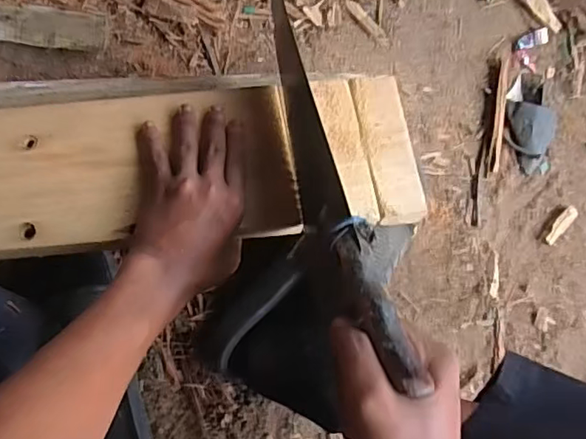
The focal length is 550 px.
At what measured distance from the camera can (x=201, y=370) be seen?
54.4cm

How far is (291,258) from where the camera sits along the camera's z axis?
494 millimetres

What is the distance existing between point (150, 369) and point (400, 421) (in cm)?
31.4

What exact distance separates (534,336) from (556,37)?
1.042 feet

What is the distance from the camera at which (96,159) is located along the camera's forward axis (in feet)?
1.423

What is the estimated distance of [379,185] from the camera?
0.452 meters

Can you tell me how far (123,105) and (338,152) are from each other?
0.599 feet

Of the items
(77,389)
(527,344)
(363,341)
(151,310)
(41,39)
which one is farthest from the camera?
(527,344)

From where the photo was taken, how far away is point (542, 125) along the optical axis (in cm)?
62.8

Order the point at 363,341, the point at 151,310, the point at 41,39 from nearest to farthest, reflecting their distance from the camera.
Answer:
the point at 363,341 < the point at 151,310 < the point at 41,39

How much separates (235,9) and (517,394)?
441 millimetres

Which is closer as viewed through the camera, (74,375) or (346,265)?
(74,375)

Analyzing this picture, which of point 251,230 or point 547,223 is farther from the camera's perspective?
point 547,223

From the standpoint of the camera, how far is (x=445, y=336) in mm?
599

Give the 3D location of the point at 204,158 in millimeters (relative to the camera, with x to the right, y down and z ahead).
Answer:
(-70, -48, 429)

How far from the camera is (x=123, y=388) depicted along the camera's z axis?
29.9 centimetres

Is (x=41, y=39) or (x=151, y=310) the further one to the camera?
(x=41, y=39)

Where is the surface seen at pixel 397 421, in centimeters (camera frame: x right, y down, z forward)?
(5.1, 10.1, 27.8)

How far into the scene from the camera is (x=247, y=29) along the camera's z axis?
1.920 ft

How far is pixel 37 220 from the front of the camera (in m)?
0.414

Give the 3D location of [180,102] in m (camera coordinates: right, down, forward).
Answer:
(-0.094, -0.097, 0.456)

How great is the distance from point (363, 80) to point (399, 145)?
67mm

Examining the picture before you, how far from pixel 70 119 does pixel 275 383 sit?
11.66 inches
